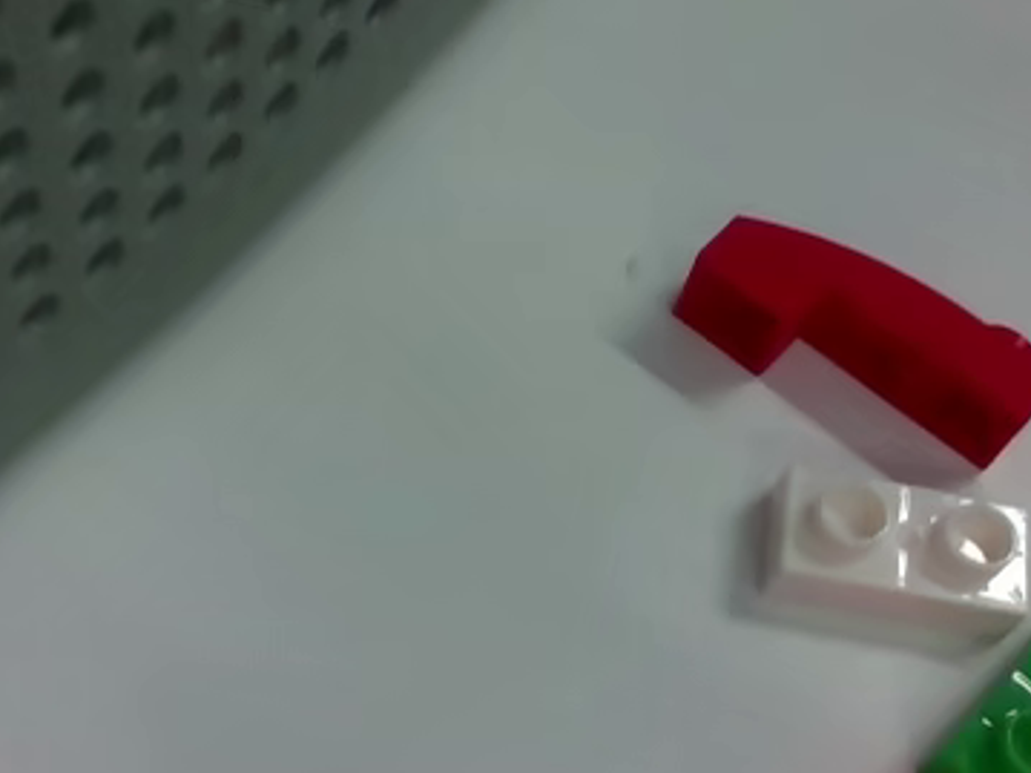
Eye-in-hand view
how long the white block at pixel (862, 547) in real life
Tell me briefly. About 1.2 inches, I think.
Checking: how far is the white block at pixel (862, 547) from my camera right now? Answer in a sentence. The white block at pixel (862, 547) sits about 8.8 inches away.
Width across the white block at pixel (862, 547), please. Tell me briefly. Just about 0.7 inches.
